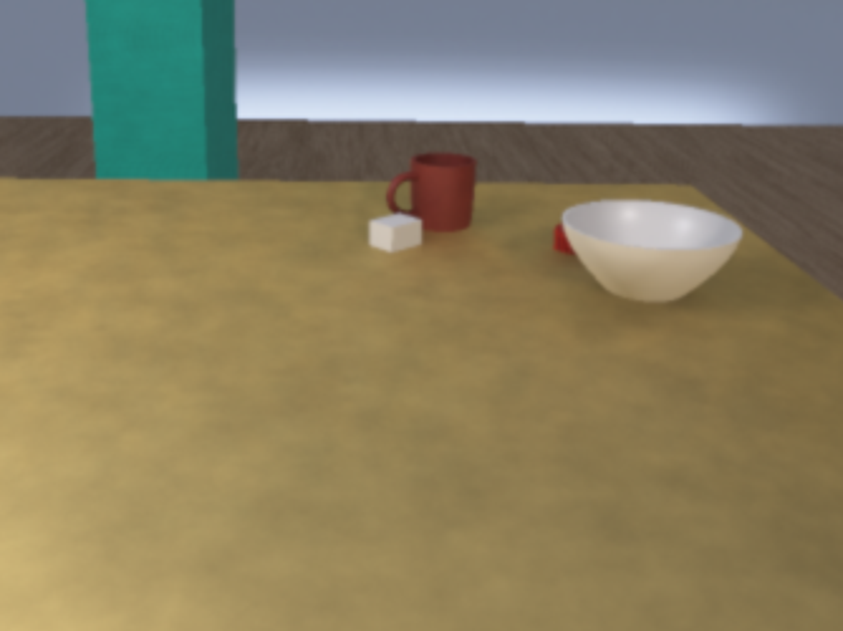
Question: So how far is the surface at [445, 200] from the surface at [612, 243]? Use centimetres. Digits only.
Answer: 28

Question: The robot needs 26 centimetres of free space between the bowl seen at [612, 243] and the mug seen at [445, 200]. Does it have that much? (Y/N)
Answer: N.

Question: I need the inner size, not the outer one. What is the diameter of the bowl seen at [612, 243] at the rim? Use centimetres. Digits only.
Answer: 16

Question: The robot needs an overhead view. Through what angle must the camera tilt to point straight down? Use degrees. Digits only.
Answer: 68

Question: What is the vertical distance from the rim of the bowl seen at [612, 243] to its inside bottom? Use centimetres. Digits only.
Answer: 6

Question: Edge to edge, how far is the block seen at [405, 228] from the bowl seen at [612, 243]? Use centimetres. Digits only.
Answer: 17

